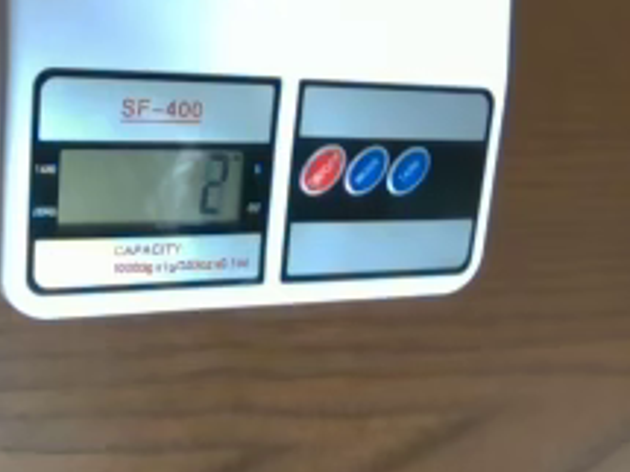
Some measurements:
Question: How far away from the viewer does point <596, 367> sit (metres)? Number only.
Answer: 0.363

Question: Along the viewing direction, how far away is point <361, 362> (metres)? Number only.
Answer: 0.305

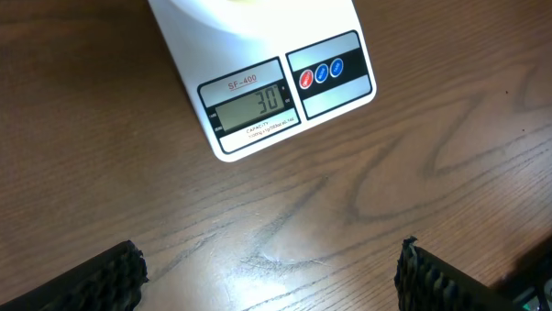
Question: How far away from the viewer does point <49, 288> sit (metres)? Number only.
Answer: 0.064

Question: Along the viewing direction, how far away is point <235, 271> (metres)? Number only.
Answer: 0.246

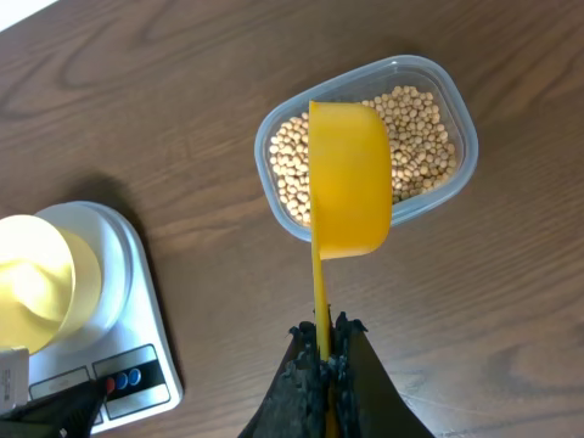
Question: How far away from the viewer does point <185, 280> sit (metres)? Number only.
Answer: 0.392

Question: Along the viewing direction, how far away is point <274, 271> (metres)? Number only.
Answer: 0.370

